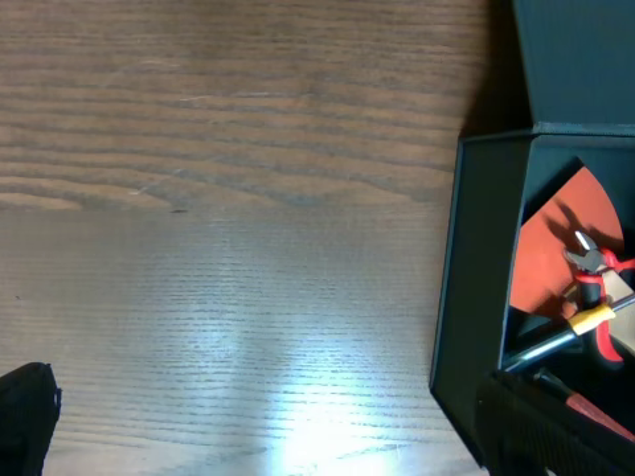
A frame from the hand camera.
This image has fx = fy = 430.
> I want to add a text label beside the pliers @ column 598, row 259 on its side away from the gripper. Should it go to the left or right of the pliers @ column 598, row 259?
right
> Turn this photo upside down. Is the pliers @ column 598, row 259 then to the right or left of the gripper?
left
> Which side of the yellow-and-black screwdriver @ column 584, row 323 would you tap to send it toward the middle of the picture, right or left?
right
